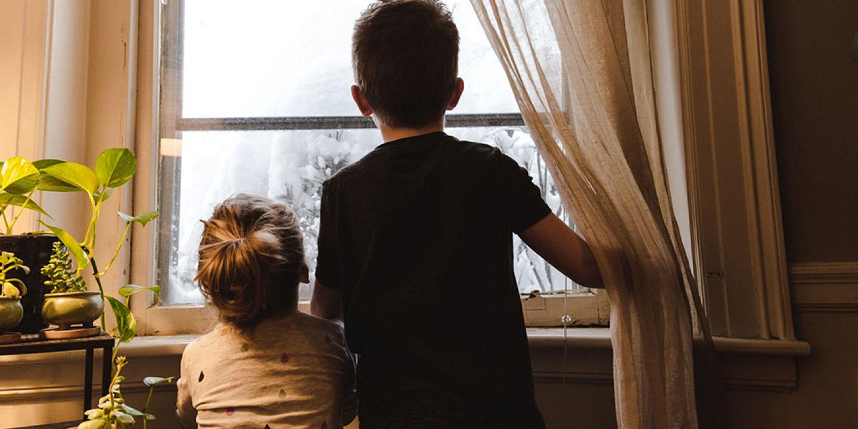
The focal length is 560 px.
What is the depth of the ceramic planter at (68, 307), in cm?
93.9
